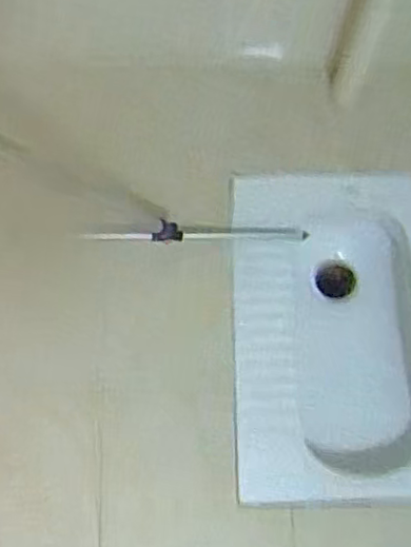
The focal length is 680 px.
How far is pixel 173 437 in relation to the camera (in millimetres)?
1058

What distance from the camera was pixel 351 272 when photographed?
1.301 meters

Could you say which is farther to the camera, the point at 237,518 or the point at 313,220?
the point at 313,220

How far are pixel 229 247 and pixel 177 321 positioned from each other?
0.491 ft

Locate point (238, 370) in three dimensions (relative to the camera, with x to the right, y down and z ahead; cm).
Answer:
(5.3, 15.6, 108.5)

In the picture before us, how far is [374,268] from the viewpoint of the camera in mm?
1278

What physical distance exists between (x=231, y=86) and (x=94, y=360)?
531mm

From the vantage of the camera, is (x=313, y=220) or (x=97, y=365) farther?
(x=313, y=220)

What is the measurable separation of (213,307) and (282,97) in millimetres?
396

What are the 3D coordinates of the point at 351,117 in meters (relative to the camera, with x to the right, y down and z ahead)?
(0.253, -0.269, 1.193)

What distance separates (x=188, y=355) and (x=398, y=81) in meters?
0.571

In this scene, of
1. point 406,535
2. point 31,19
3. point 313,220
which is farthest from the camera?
point 313,220

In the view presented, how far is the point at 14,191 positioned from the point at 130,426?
427 mm

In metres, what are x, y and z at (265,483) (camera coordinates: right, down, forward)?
(0.092, 0.325, 1.040)

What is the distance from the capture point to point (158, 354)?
108.8cm

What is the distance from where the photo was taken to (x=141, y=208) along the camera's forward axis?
114.1 centimetres

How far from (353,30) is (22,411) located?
79.9 cm

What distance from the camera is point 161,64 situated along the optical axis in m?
1.178

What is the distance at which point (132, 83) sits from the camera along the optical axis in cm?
120.5

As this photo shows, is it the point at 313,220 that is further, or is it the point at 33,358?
the point at 313,220

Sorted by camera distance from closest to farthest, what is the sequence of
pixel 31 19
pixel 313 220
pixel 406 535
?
1. pixel 406 535
2. pixel 31 19
3. pixel 313 220

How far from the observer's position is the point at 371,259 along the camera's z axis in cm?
128.0

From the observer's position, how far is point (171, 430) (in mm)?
1060
